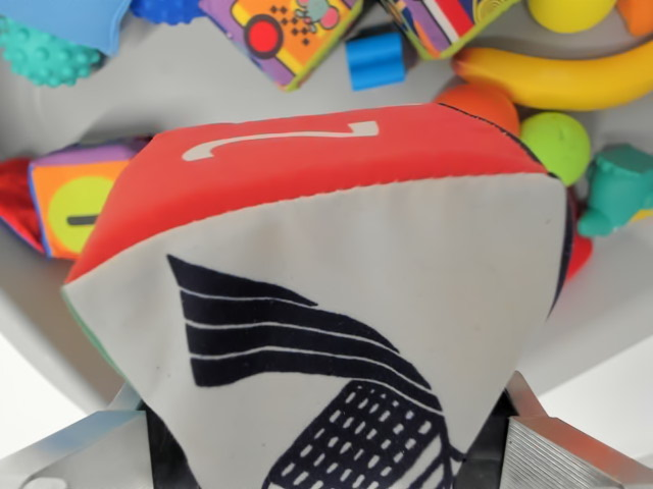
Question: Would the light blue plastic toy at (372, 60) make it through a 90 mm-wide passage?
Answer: yes

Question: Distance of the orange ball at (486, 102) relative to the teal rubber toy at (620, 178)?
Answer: They're about 119 mm apart.

